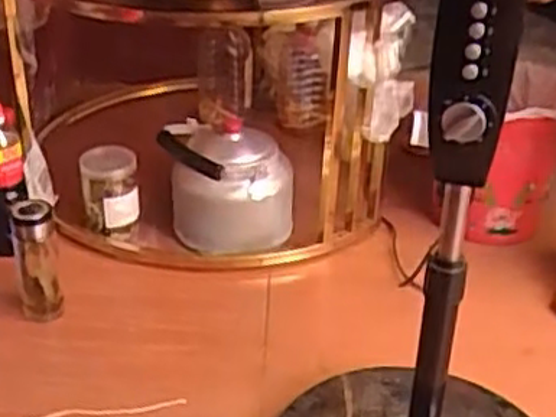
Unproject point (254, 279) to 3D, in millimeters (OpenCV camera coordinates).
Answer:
(-37, 114, 1416)

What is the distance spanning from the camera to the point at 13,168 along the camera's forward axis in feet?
4.452

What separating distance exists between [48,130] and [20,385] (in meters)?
0.707

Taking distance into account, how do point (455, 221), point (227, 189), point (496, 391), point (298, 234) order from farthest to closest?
point (298, 234) → point (227, 189) → point (496, 391) → point (455, 221)

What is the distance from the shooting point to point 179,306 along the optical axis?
138.2cm

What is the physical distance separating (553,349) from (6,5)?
1.012 meters

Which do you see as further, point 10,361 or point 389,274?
point 389,274

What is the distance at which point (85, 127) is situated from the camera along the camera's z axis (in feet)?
5.870

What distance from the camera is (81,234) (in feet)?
4.789

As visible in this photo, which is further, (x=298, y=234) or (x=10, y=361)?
(x=298, y=234)

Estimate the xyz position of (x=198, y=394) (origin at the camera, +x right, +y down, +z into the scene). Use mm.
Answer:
(-109, 255, 1198)

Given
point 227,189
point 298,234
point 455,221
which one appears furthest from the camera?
point 298,234

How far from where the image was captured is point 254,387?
47.22 inches

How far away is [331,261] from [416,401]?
1.499ft

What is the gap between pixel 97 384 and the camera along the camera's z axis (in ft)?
3.947

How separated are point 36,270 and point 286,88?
781 millimetres

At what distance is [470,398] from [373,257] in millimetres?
379

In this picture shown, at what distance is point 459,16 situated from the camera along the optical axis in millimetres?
735

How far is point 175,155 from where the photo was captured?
1.430m

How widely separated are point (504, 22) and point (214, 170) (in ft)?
2.286

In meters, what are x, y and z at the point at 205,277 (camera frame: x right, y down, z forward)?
(-0.117, 0.113, 1.419)

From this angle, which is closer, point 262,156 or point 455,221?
point 455,221

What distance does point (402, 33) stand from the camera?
131.8 centimetres
